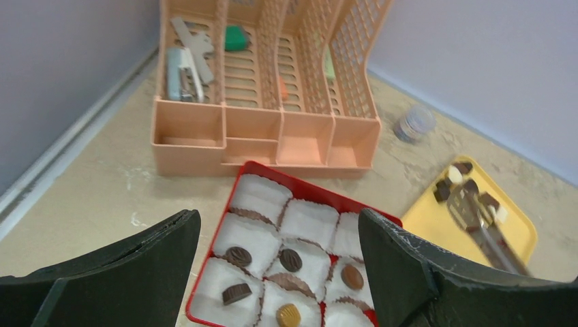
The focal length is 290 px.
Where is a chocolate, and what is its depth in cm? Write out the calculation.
Position in the image: (237, 292)
Opposite edges: (222, 298), (248, 287)
Apparent size = √((248 − 222)² + (298 − 287)²) = 28 px
True size ≈ 3.3 cm
Distance from the camera = focal length × true size / apparent size = 290 × 3.3 / 28 = 34.2 cm
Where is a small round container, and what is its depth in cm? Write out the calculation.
Position in the image: (416, 122)
Opposite edges: (400, 139), (429, 110)
Apparent size = √((429 − 400)² + (139 − 110)²) = 41 px
True size ≈ 7.6 cm
Distance from the camera = focal length × true size / apparent size = 290 × 7.6 / 41 = 53.8 cm
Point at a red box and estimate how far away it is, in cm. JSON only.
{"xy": [307, 192], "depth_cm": 42.2}
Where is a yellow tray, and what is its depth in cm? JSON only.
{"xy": [428, 221], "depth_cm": 51.6}
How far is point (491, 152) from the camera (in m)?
0.66
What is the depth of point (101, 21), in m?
0.40
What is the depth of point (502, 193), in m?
0.60
